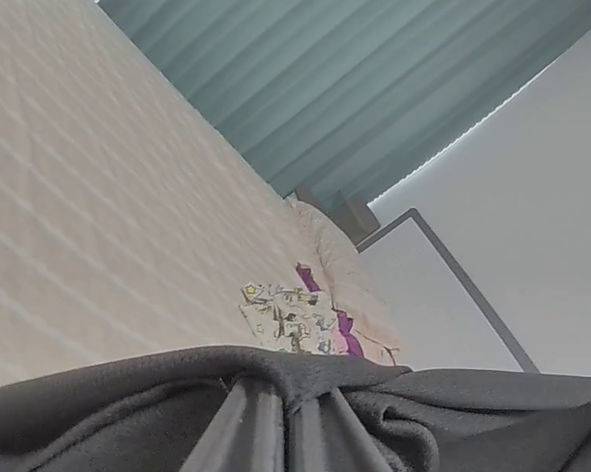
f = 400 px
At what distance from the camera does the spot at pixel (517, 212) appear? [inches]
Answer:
It's 63 in away.
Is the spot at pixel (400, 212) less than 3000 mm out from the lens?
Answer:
Yes.
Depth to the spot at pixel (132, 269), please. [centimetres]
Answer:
Approximately 63 cm.
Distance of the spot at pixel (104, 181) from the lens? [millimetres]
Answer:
Approximately 698 mm.
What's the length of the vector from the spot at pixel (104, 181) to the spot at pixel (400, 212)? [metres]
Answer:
approx 1.68 m
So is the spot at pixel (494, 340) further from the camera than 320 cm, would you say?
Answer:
No.
